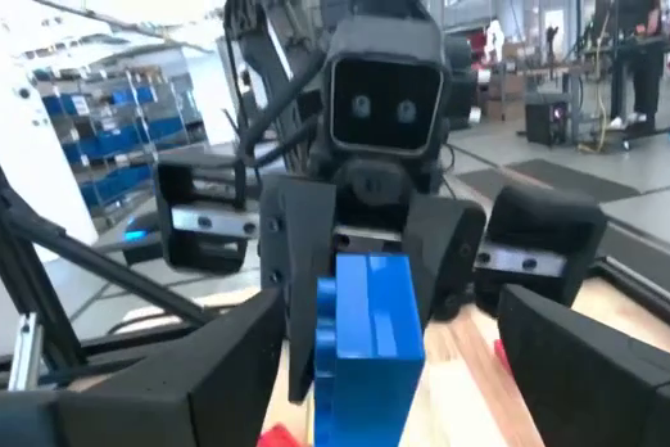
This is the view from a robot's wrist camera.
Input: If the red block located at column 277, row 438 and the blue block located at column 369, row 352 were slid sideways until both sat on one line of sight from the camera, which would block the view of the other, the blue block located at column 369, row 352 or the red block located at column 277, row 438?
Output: the blue block
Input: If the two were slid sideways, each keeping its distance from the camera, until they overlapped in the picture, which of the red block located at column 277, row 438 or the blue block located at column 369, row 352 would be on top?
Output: the blue block
